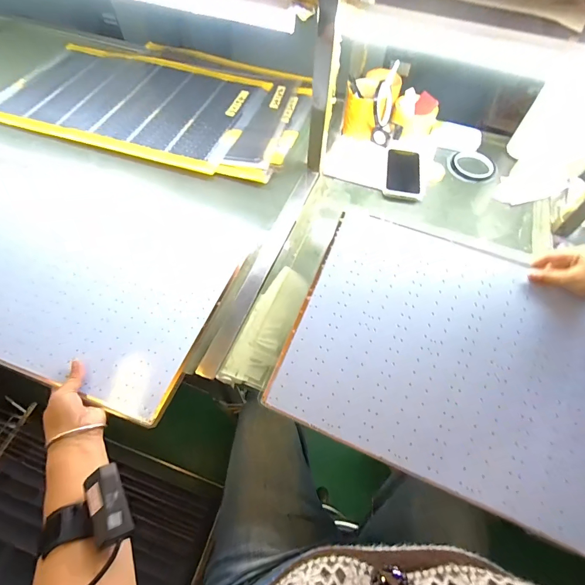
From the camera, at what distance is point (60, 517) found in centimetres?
34.6

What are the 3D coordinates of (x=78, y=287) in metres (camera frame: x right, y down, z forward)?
(-0.350, -0.008, 0.556)

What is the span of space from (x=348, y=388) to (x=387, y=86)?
2.043 ft

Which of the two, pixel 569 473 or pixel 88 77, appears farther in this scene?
pixel 88 77

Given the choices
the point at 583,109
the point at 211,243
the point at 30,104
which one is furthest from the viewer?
the point at 30,104

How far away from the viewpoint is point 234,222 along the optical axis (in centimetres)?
65.2

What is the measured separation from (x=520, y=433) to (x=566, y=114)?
26.90 inches

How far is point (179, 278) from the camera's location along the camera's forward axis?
573 mm

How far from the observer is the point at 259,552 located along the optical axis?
45.9 cm

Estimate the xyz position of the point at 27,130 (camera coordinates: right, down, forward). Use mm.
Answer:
(-595, -365, 765)

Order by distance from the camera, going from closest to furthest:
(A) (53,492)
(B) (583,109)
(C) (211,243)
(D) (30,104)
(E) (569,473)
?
1. (A) (53,492)
2. (E) (569,473)
3. (C) (211,243)
4. (B) (583,109)
5. (D) (30,104)

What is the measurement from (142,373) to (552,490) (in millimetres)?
561

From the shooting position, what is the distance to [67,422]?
1.368 feet

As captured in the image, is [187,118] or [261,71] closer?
[187,118]

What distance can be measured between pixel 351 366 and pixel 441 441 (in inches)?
5.95

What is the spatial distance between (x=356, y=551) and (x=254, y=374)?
10.54 inches

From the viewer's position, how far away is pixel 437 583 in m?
0.245

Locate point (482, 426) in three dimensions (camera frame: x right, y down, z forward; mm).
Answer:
(255, 179, 456)

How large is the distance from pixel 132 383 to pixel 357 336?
32.9 cm

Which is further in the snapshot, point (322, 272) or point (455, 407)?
point (322, 272)

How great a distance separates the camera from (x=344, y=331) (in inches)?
20.06

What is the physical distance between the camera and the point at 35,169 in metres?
0.714

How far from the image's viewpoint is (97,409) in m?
0.451
